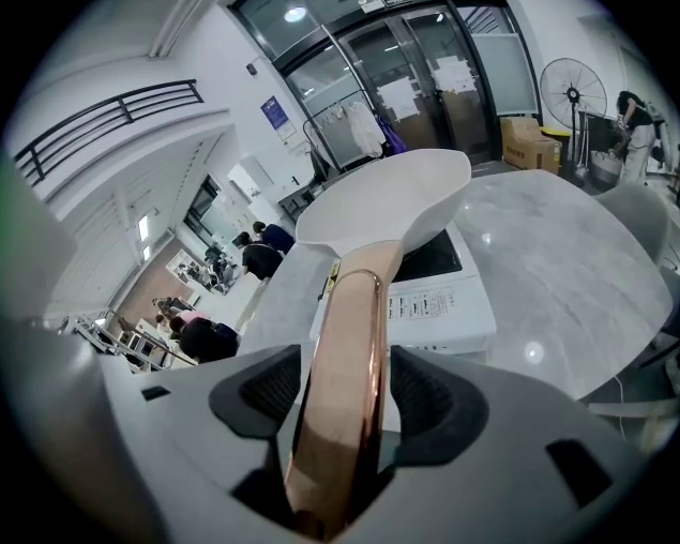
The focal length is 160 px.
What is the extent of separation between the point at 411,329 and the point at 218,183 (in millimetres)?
4305

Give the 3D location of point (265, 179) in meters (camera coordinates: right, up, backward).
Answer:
(-1.339, 1.640, -2.517)

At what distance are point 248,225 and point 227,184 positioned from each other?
2.875ft

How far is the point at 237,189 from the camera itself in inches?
97.68

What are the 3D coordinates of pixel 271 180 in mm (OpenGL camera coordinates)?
(-1253, 1659, -2605)

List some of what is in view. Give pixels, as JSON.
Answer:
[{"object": "copper handle", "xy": [347, 362]}]

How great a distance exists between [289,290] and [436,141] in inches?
111.20

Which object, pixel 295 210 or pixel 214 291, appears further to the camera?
pixel 214 291

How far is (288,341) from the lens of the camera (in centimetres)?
37.8

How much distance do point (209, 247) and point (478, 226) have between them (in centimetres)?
617.2

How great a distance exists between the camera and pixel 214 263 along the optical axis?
415.7cm

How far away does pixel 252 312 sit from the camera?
218.7 centimetres

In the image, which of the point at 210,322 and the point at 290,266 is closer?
the point at 290,266

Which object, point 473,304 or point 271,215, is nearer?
point 473,304

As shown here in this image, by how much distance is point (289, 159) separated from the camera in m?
2.244

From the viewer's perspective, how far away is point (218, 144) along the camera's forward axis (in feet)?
7.125

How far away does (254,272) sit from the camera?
7.634 ft

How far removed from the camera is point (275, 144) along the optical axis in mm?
2086
